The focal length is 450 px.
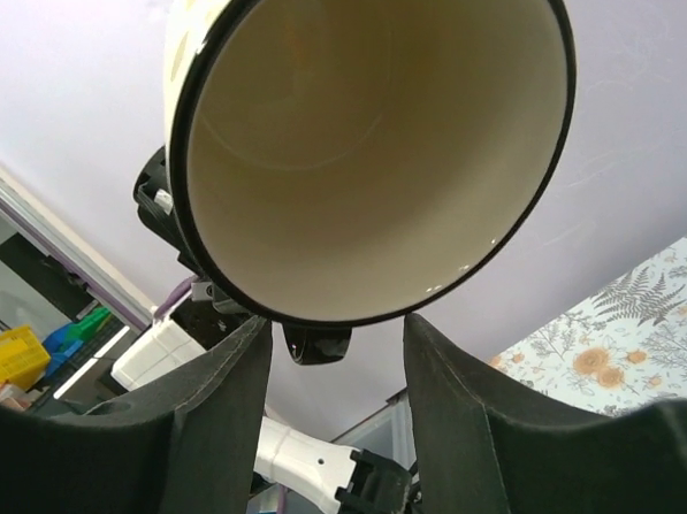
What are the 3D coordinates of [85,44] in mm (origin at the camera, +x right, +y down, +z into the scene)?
(-373, -308, 649)

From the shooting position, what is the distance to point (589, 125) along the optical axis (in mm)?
640

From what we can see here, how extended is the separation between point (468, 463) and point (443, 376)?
0.022 m

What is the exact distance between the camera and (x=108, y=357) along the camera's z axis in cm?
92.9

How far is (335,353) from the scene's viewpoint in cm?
14.2

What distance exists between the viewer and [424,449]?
0.359ft

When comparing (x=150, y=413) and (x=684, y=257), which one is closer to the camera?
(x=150, y=413)

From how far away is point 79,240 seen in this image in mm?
752

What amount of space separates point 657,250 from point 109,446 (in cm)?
82.3

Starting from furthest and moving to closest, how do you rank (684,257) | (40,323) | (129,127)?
(40,323) > (129,127) > (684,257)

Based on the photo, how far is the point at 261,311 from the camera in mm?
104

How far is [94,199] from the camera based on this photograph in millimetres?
731

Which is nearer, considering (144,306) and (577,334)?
(577,334)

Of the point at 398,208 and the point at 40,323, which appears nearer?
the point at 398,208

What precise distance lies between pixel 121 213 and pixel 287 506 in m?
0.575

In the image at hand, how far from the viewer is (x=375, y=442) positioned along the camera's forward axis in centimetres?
77.9

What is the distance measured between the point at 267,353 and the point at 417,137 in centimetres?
8.0

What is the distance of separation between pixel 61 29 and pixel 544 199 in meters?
0.747

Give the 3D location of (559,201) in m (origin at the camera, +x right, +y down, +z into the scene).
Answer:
(0.325, -0.083, 0.680)

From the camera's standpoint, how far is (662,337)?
20.92 inches

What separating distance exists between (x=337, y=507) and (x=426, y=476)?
0.431 m

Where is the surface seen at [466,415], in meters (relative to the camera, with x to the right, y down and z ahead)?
(0.020, 0.026, 0.073)

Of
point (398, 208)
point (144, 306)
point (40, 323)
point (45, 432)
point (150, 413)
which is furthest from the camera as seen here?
point (40, 323)
